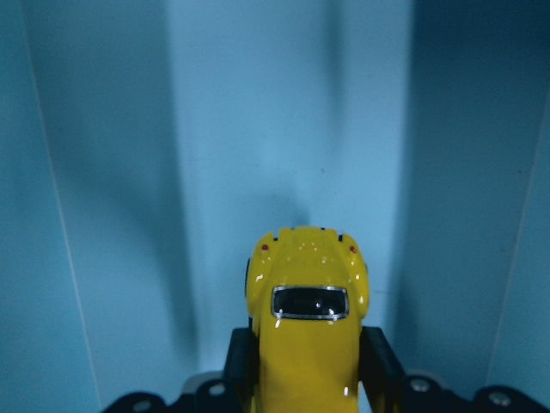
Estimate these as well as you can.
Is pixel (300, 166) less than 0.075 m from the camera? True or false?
False.
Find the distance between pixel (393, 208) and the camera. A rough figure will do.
Approximately 0.18 m.
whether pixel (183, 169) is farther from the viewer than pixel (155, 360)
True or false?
False.
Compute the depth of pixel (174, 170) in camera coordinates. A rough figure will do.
Approximately 0.18 m.
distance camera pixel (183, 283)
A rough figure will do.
Approximately 0.20 m.
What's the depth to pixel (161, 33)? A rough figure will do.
Approximately 0.16 m.
